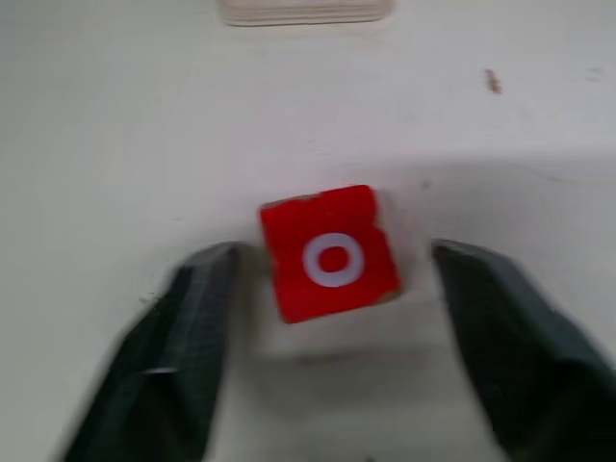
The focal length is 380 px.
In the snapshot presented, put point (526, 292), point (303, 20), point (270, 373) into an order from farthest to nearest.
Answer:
point (303, 20) > point (270, 373) > point (526, 292)

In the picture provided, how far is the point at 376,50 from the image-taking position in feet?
0.410

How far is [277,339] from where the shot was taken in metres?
0.095

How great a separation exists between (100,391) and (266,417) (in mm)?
39

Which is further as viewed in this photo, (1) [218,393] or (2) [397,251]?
(2) [397,251]

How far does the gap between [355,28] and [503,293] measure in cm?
10.0

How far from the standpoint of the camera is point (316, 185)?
4.33 inches

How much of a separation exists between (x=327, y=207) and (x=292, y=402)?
0.049 meters

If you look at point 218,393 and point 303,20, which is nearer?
point 218,393

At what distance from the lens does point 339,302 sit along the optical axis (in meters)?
0.095

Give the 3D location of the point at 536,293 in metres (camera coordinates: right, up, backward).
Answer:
(0.043, -0.012, -0.070)

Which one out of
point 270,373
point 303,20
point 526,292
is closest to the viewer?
point 526,292

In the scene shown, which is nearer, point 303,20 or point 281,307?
point 281,307

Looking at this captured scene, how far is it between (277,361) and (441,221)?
0.191 ft

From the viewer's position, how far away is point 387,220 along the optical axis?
106mm

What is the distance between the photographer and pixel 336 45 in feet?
0.408

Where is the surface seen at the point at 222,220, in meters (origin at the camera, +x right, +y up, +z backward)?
(-0.022, 0.003, -0.105)

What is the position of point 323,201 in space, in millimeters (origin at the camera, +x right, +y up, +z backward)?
(5, 8, -102)

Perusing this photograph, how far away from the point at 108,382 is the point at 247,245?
0.165ft

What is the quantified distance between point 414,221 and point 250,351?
5.6 centimetres

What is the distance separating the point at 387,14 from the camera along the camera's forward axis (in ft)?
0.424

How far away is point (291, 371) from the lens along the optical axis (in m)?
0.092

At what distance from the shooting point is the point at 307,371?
0.092 metres
